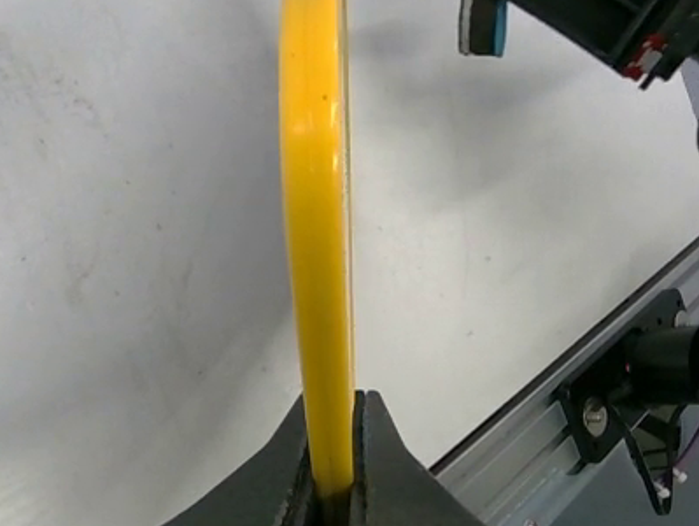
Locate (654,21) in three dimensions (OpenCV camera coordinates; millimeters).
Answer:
(129, -102, 295)

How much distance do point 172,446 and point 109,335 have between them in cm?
6.0

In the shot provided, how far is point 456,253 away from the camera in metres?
0.462

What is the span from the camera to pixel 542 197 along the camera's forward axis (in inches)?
20.83

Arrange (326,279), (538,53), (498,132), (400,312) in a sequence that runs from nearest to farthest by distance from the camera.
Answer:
(326,279)
(400,312)
(498,132)
(538,53)

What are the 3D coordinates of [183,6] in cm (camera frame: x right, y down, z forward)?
(-8.6, -13.3, 37.4)

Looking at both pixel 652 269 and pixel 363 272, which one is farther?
pixel 652 269

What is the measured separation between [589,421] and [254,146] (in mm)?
317

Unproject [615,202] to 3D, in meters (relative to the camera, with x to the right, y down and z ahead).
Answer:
(0.228, -0.052, 0.589)

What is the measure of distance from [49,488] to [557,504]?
0.350 metres

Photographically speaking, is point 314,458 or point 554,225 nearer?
point 314,458

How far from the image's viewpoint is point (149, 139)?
348 mm

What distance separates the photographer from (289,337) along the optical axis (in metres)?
0.375

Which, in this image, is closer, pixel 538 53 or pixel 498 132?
pixel 498 132

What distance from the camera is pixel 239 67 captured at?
0.387m

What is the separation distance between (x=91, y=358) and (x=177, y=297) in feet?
0.167

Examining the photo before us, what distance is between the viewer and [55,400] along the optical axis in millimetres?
298

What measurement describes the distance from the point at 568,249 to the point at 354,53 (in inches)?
8.98

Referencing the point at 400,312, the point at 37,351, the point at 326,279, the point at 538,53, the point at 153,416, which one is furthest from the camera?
the point at 538,53

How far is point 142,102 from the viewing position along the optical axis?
1.147ft

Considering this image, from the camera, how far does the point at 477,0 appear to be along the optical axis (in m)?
0.333

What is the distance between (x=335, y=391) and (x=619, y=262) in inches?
21.45

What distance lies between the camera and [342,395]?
0.285 feet
